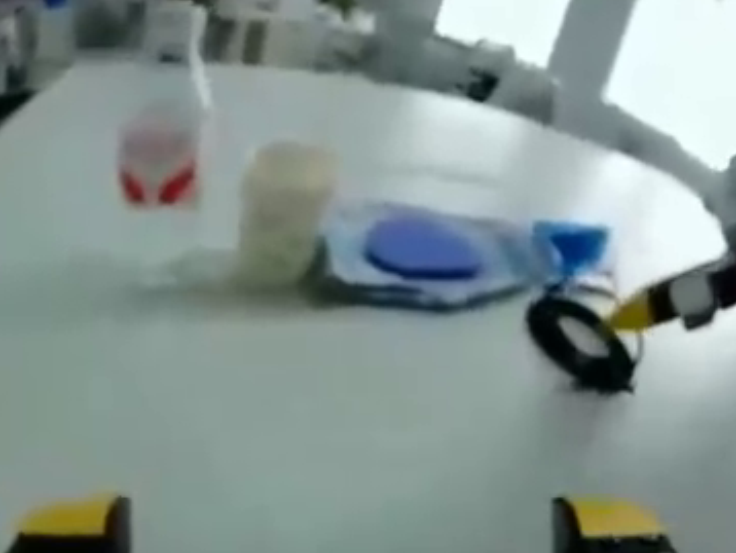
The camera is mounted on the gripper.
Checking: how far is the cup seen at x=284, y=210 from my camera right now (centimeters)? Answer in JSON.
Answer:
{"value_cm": 25.5}
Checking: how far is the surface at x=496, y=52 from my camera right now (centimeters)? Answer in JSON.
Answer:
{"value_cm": 260.1}
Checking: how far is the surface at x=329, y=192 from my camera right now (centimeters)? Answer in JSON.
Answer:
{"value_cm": 26.8}
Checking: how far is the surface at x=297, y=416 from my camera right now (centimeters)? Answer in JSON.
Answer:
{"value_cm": 21.3}
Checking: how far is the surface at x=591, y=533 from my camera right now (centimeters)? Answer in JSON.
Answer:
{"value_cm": 8.0}
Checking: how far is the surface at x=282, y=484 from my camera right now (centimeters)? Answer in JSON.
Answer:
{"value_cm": 18.0}
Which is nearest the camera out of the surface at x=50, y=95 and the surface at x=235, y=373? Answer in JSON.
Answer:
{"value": "surface at x=235, y=373"}
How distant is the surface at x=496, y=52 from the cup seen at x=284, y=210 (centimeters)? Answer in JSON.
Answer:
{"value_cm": 293.2}
